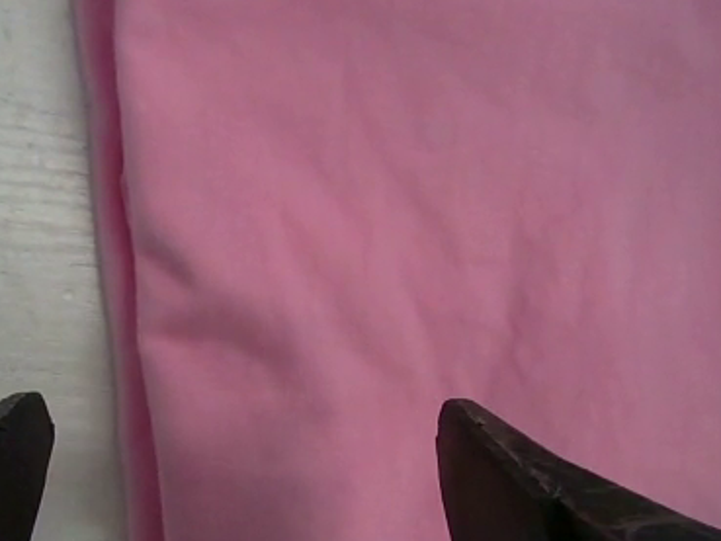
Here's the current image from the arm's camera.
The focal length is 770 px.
1. Say the depth of pixel (210, 495). [inches]
roughly 6.5 inches
2. Say the depth of pixel (608, 459). [inches]
roughly 8.8 inches
3. Say the depth of pixel (30, 118). [inches]
roughly 6.8 inches
4. Say the depth of pixel (254, 92). [inches]
roughly 7.0 inches
